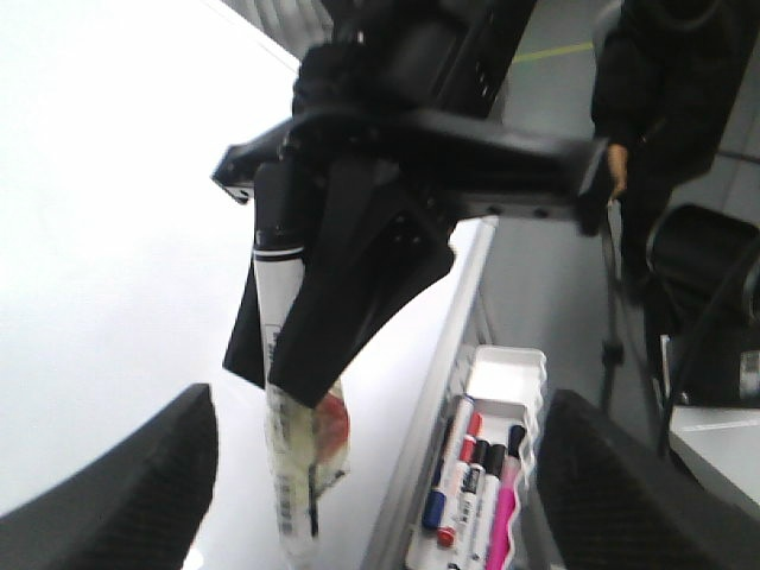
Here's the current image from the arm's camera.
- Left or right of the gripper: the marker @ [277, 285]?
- left
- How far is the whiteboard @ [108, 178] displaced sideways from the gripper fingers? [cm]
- 18.2 cm to the left
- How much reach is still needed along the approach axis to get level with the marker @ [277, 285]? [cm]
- ~7.5 cm
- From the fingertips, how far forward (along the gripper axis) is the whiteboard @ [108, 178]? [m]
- ~0.303 m
